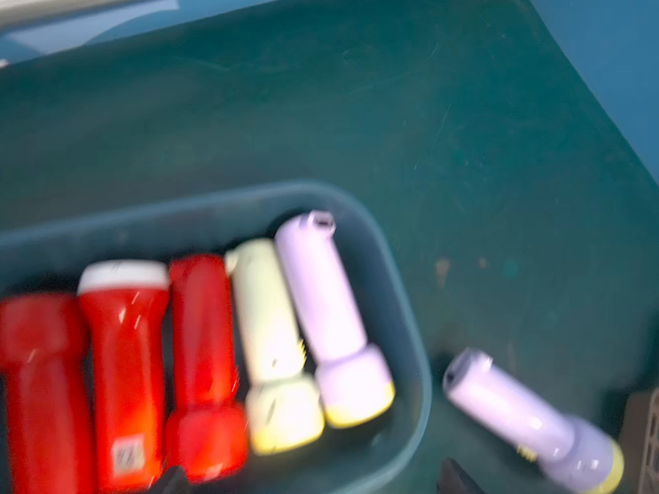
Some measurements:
Horizontally speaking, is the red flashlight seen at x=34, y=326 right of the tool tip?
A) No
B) Yes
-> A
Give the along-axis distance from the fingertip plane to the red flashlight seen at x=34, y=326.
A) 155 mm
B) 616 mm
C) 78 mm
D) 309 mm
-> C
